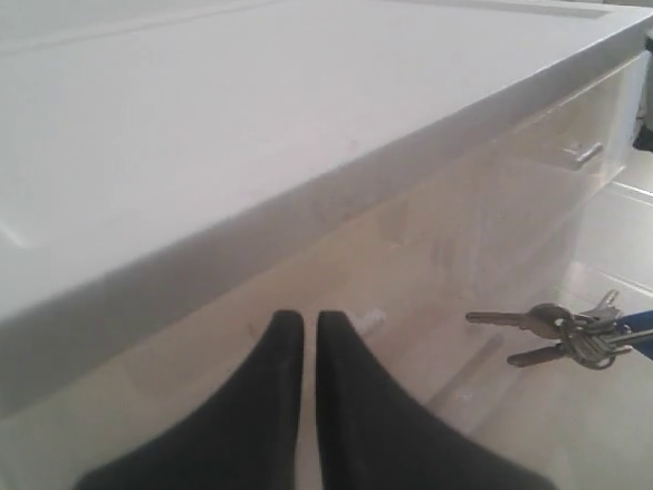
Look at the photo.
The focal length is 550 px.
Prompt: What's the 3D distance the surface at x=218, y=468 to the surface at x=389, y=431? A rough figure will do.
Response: Estimated: 0.02 metres.

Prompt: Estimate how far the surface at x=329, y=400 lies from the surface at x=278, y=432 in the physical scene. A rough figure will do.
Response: They're about 0.02 metres apart.

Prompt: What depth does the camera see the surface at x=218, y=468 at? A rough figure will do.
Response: About 0.06 metres from the camera.

